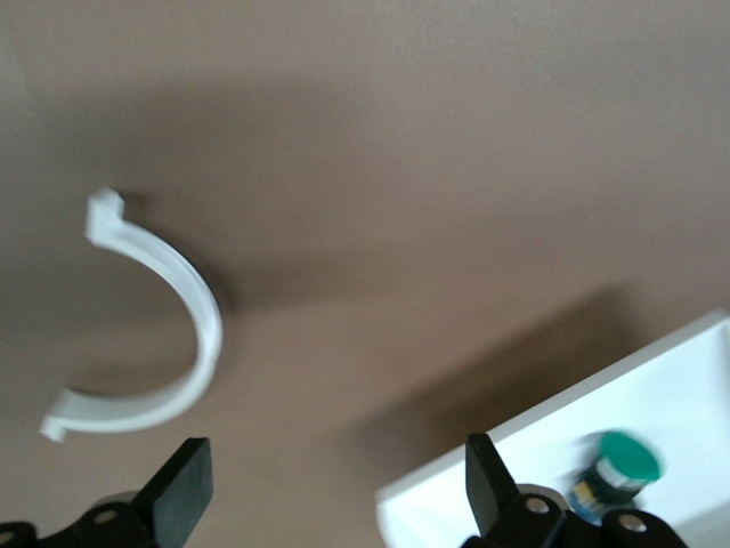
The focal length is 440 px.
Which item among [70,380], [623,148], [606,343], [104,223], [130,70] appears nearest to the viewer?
[130,70]

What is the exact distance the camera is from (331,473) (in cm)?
40.1

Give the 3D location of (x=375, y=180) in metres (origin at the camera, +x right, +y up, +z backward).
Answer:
(0.005, 0.063, -0.284)

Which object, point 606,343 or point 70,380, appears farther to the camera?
point 606,343

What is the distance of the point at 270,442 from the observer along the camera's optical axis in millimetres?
376

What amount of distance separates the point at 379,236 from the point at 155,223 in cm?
14.5

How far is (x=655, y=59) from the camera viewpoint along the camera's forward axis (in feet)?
0.88

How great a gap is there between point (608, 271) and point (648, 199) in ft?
0.19

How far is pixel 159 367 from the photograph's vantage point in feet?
1.08

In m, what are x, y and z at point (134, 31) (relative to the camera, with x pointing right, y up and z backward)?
(-0.125, 0.132, -0.233)

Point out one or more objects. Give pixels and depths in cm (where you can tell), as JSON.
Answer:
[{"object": "white half-ring", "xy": [209, 331]}, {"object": "button", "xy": [622, 464], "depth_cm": 29.1}]

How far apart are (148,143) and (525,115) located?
0.751ft

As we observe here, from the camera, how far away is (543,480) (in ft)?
1.05

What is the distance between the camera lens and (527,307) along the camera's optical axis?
34.0cm

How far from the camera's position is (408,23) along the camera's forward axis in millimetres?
246

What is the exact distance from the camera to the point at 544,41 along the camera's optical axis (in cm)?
25.7

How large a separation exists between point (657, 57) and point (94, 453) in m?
0.50

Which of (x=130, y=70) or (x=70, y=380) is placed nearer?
(x=130, y=70)
